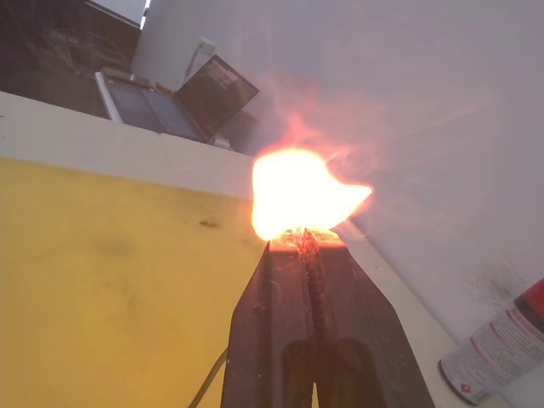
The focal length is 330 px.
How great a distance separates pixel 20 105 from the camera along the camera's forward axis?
0.445 m

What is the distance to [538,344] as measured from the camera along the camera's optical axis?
35.0cm

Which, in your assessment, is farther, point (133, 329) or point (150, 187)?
point (150, 187)

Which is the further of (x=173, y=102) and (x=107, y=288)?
(x=173, y=102)

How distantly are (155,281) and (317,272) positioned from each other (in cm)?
26.6

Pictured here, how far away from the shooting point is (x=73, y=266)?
27.5 centimetres

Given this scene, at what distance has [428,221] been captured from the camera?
574mm

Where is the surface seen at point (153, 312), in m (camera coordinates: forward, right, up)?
(0.276, -0.101, -0.095)

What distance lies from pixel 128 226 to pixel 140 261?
0.050 metres

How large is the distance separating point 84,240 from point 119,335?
105mm

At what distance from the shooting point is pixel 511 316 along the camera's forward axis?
1.213 feet

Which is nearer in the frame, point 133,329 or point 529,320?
point 133,329

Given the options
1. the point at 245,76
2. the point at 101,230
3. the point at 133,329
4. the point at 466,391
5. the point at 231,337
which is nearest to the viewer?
the point at 231,337

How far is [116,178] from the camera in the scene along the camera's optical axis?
1.337 feet

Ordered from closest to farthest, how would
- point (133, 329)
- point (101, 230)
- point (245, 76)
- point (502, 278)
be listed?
point (133, 329)
point (101, 230)
point (502, 278)
point (245, 76)

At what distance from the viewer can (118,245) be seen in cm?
31.8

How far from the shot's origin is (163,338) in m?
0.260

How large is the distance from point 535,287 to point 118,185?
49.4 cm

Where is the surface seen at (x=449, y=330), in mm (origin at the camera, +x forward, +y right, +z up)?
(514, 277, -205)

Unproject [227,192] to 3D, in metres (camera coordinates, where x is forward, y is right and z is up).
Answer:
(0.532, -0.074, 0.012)

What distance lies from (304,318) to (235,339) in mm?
13

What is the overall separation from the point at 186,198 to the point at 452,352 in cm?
40.2

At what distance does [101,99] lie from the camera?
986 mm
